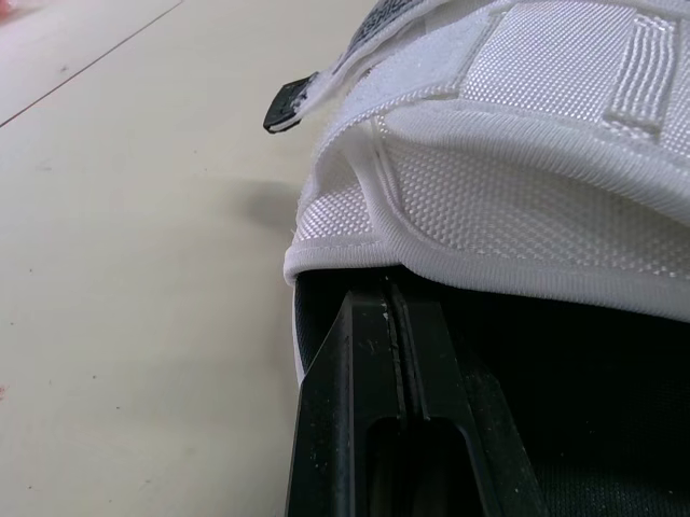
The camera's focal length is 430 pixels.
the point at (x=317, y=84) distance from lens: 12.4 centimeters
point-to-point distance the point at (x=582, y=279)–the point at (x=81, y=56): 31.9 centimeters
front-most of the point at (x=582, y=279), the point at (x=134, y=387): The point at (x=582, y=279)
